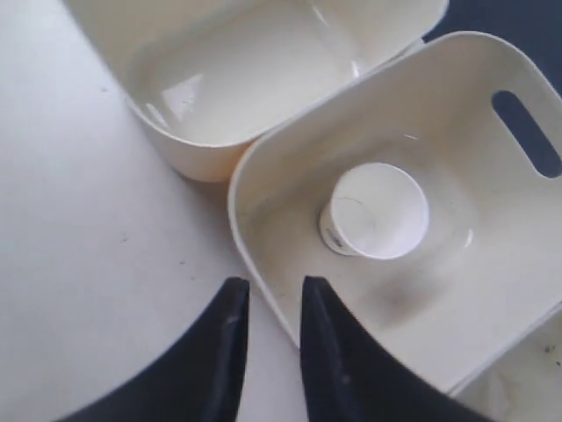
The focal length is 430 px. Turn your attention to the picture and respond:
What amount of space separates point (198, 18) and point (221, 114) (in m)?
0.093

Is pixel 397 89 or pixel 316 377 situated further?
pixel 397 89

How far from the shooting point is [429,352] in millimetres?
320

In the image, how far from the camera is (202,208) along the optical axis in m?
0.384

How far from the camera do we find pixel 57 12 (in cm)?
39.9

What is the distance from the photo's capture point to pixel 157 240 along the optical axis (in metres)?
0.373

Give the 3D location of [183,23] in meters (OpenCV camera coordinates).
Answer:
(-0.089, -0.155, 0.400)

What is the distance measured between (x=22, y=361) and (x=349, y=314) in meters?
0.342

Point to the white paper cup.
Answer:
(377, 212)

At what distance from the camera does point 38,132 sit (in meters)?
0.375

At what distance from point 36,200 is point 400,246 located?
0.298 metres

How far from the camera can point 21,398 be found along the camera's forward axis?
1.098 feet

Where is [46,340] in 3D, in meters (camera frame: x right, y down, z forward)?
(-0.184, 0.117, 0.345)

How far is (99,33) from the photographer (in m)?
0.325

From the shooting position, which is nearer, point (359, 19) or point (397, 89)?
point (397, 89)

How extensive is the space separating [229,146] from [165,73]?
0.197 meters

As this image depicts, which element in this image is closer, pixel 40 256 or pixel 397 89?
pixel 397 89

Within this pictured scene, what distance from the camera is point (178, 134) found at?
392mm
